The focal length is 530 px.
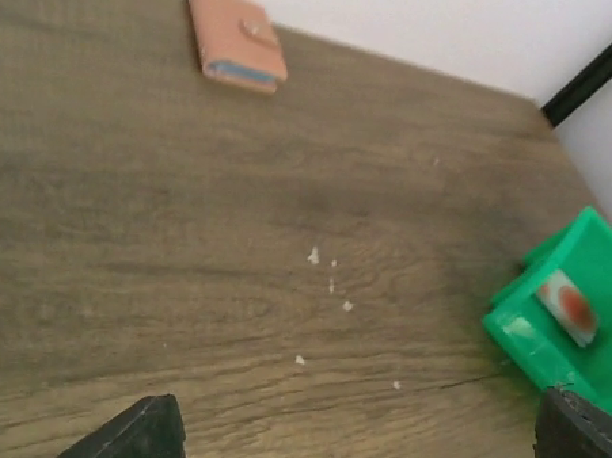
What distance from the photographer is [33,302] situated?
29.4 centimetres

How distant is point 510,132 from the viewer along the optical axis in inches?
27.41

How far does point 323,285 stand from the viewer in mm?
392

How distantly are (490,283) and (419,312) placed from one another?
0.346ft

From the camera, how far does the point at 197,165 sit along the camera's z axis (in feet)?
1.319

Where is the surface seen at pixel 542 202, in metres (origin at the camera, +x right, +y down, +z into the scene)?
(0.288, -0.032, 0.624)

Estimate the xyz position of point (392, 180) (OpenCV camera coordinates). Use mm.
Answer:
(84, -46, 506)

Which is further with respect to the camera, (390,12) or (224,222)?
(390,12)

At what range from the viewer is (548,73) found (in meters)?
0.753

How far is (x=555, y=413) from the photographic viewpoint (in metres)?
0.083

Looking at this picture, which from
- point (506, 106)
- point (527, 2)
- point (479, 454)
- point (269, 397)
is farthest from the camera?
point (506, 106)

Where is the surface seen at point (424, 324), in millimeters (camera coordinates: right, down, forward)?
(94, 76, 416)

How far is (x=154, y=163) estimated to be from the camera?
385mm

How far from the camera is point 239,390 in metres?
0.316

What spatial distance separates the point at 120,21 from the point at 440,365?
381mm

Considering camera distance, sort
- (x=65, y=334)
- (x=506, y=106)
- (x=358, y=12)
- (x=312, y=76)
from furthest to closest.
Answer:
1. (x=506, y=106)
2. (x=358, y=12)
3. (x=312, y=76)
4. (x=65, y=334)

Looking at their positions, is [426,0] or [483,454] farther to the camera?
[426,0]

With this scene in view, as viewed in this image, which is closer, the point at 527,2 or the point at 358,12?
the point at 358,12

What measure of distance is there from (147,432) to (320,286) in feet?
1.018

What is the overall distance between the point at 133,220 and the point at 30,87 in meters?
0.119

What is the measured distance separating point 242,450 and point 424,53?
0.532 metres

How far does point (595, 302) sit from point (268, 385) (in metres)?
0.376

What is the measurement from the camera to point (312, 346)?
35.8 centimetres
